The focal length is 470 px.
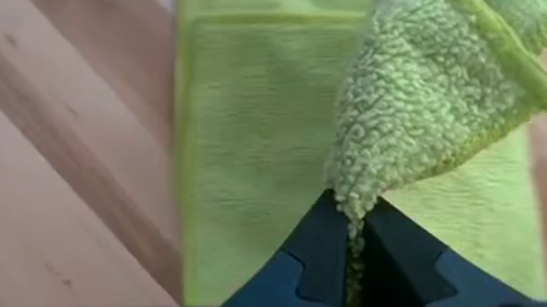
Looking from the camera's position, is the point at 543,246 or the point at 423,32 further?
the point at 543,246

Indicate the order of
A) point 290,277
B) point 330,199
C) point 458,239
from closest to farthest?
point 290,277
point 330,199
point 458,239

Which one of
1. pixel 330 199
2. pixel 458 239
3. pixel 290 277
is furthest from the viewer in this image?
pixel 458 239

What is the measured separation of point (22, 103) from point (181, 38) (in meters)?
0.079

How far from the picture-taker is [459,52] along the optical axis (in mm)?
109

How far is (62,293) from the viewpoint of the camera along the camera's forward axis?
223 millimetres

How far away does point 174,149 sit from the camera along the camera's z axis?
0.716ft

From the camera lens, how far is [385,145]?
101 millimetres

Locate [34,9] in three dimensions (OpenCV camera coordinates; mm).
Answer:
(-111, -67, 222)

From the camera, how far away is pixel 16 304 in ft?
0.735

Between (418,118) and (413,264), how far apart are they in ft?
0.149

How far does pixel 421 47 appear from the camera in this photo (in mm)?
108

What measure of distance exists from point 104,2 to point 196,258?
0.411 feet

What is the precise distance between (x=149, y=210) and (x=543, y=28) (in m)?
0.174

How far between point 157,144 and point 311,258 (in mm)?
159

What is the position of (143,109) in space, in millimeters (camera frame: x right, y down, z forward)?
(-59, -21, 219)

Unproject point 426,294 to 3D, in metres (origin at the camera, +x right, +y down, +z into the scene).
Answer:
(0.020, 0.019, 0.061)

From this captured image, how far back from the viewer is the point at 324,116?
0.692 ft

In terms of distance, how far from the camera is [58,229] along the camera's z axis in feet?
0.729

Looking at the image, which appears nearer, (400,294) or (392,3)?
(400,294)

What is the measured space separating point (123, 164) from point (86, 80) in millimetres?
43

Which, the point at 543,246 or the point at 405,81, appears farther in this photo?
the point at 543,246

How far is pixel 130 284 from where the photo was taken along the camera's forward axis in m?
0.221
